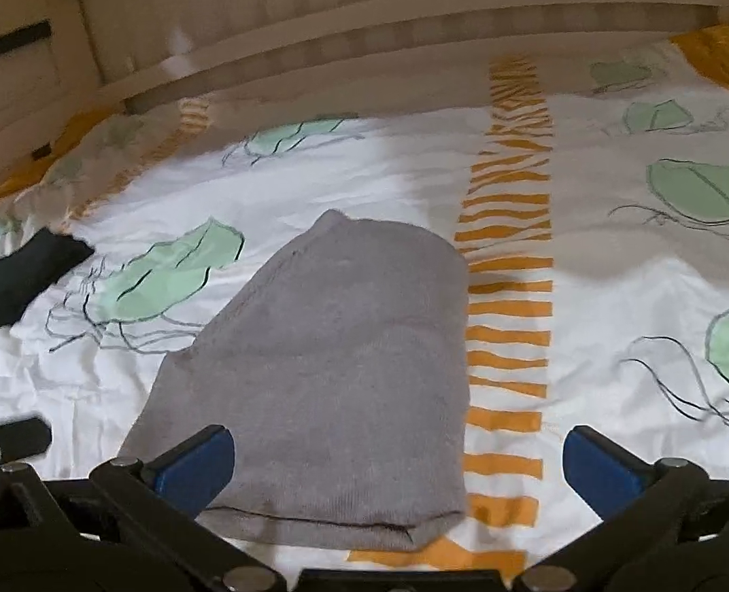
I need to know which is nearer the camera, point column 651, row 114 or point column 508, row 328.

point column 508, row 328

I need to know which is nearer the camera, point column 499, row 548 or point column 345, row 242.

point column 499, row 548

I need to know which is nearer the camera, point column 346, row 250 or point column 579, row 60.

point column 346, row 250

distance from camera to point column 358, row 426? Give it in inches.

9.7 in

